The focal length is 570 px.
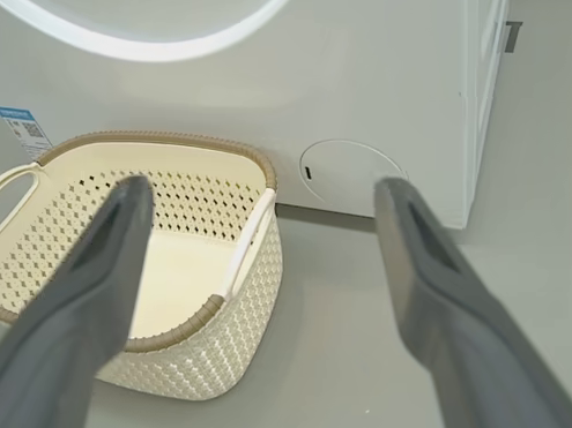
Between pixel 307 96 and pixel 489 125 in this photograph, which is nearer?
pixel 307 96

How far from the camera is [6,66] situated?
0.566 metres

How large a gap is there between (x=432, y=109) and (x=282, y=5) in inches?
5.46

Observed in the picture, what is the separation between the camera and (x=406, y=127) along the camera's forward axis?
462 mm

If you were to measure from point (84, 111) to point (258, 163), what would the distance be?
22.1 centimetres

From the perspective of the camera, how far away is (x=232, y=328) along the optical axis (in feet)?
1.412

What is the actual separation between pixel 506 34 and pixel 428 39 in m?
0.431

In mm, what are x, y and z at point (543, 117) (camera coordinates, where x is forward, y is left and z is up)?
(643, -281, 108)

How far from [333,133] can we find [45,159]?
283 mm

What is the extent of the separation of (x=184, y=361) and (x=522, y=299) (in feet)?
0.930

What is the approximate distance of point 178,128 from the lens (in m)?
0.549

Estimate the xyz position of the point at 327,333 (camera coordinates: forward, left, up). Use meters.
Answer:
(0.506, -0.035, -0.104)

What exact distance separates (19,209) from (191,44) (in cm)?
22.9

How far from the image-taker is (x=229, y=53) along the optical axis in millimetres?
463

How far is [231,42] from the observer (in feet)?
1.494

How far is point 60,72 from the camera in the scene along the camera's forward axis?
1.798ft

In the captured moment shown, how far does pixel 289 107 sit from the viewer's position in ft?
1.594

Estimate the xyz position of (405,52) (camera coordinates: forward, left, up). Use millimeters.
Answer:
(414, -85, 118)

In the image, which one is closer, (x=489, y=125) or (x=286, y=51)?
(x=286, y=51)

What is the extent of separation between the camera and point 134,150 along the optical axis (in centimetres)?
54.4
